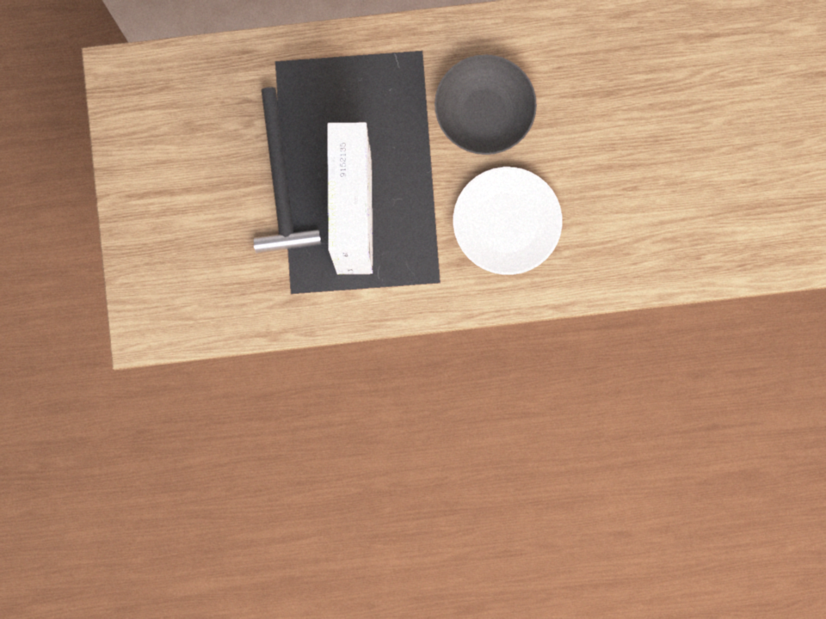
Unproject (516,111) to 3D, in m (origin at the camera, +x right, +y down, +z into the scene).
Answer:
(0.175, -0.336, 3.104)

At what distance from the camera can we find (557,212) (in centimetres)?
307.1

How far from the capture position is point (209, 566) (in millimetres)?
3857

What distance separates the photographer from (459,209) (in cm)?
307.3

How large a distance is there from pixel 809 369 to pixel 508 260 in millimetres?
1088

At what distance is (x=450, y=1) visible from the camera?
380.5 centimetres

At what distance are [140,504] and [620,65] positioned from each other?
1452 millimetres

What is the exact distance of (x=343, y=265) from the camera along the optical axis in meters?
2.974

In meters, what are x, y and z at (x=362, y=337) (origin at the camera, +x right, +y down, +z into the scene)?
(-0.084, 0.047, 3.072)

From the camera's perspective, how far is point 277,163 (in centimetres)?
307.8

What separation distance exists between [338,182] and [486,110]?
0.414m

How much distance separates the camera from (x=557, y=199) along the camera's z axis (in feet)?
10.078

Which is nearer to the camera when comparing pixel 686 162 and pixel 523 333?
pixel 686 162

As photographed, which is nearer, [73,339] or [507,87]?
[507,87]

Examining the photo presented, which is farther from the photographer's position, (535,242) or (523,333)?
(523,333)

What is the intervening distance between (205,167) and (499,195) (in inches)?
19.69

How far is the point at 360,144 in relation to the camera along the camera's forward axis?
2810 mm
